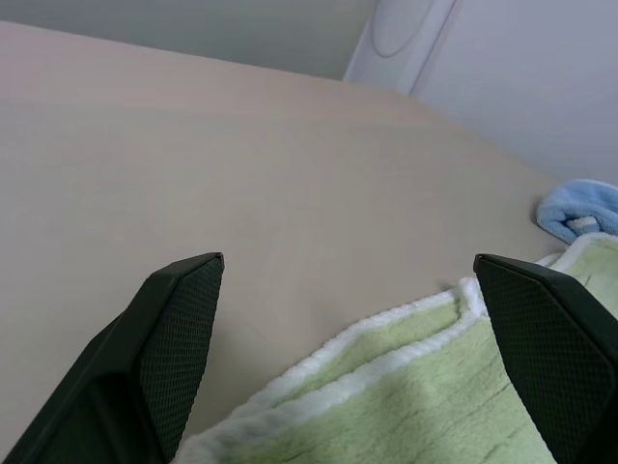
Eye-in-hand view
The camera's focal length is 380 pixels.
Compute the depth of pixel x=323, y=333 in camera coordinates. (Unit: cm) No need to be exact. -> 18 cm.
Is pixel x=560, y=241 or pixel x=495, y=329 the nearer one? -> Pixel x=495, y=329.
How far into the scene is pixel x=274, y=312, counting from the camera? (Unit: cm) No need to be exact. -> 18 cm.
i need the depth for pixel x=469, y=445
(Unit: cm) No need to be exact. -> 14 cm.
